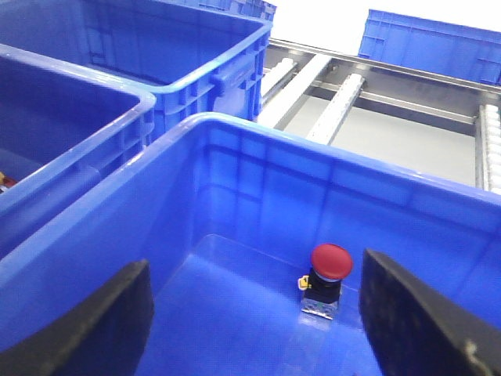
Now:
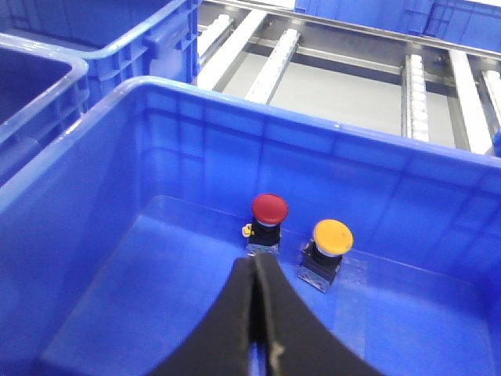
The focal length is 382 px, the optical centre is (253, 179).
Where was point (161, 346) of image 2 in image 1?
out of view
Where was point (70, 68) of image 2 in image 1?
[138, 101]
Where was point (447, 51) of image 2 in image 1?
out of view
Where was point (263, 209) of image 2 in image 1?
[324, 262]
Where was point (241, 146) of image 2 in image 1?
[303, 189]
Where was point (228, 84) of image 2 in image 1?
[288, 125]
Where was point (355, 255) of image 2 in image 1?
hidden
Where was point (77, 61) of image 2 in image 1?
[145, 95]
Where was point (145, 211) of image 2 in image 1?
[196, 250]
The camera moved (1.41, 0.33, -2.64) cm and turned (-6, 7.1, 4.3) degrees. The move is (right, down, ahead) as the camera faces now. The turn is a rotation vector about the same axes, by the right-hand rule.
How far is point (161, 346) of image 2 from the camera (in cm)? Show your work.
Same point in image 1: out of view, so can't triangulate
Depth by eye ≈ 34.7 cm
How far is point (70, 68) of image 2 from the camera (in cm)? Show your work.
Same point in image 1: (138, 101)
Lens distortion: small
With the camera's turn undone = (138, 101) rotated by (6, -7.1, -4.3) degrees = (72, 65)
Parallax in y = 65 - 68 = -3 px, too small to triangulate
Depth by eye ≈ 38.7 cm
